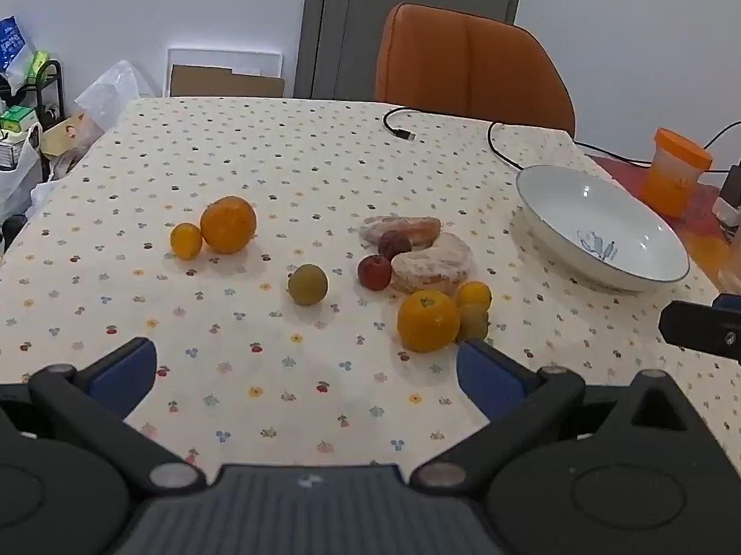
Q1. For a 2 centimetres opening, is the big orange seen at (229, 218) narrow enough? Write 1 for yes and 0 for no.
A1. 0

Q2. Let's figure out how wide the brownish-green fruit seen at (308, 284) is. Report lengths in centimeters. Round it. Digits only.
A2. 3

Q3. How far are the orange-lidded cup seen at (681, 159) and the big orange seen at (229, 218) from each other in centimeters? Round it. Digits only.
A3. 60

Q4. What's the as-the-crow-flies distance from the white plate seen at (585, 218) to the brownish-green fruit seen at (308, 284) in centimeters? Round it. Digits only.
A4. 35

